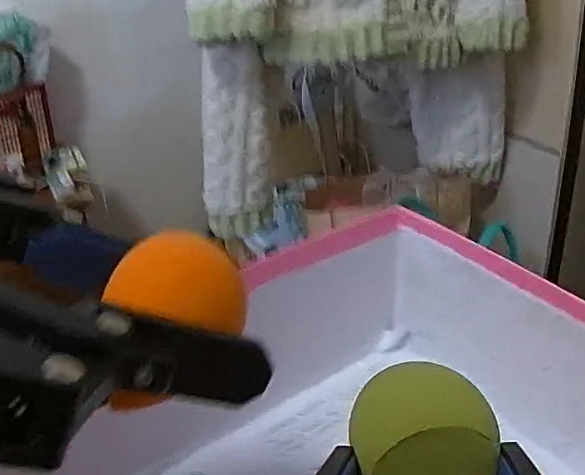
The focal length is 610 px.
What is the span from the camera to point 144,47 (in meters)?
1.402

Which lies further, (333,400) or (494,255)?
(333,400)

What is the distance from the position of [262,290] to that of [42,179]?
3.124ft

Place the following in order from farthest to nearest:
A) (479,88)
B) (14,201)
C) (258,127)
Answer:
(479,88), (258,127), (14,201)

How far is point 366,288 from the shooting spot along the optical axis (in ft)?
1.259

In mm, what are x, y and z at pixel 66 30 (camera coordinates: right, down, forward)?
(-527, -476, 1293)

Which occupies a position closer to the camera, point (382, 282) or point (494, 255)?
point (494, 255)

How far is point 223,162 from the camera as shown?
0.997 meters

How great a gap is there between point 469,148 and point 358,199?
0.786ft

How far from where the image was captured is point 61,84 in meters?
1.337

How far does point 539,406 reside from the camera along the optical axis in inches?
12.42

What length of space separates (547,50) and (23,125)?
3.225ft

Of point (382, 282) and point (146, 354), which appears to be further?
point (382, 282)

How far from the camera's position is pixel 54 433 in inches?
3.57

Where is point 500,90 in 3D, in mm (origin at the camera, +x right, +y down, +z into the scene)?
(382, -287, 1106)

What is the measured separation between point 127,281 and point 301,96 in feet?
4.436

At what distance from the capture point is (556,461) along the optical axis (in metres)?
0.313

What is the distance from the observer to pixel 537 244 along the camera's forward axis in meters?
1.182

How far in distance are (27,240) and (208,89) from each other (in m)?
0.817

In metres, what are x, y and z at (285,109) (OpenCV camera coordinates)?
(-0.024, -0.297, 1.429)

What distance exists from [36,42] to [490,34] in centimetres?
89.9

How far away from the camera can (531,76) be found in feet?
3.515

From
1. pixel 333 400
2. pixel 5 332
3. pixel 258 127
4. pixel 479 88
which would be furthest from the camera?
pixel 479 88
